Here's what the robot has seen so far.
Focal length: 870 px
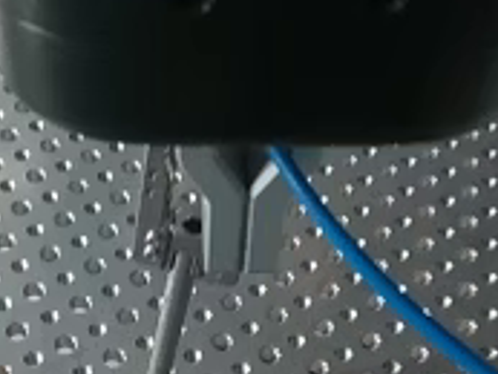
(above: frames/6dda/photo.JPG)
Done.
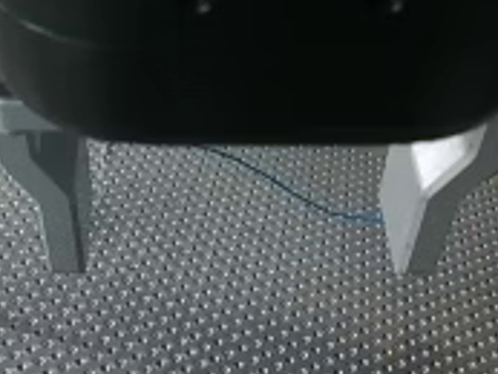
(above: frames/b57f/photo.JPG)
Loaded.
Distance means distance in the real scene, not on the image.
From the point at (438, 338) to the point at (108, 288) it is twenty-nine centimetres.
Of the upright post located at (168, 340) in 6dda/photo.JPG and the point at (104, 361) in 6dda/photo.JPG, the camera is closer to the upright post located at (168, 340) in 6dda/photo.JPG.
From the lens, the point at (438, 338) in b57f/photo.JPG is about seventy-eight centimetres away.
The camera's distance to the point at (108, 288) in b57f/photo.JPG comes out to seventy-four centimetres.
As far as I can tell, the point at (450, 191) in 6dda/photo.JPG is forty-three centimetres from the camera.
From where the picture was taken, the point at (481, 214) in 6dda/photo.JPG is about forty-three centimetres away.
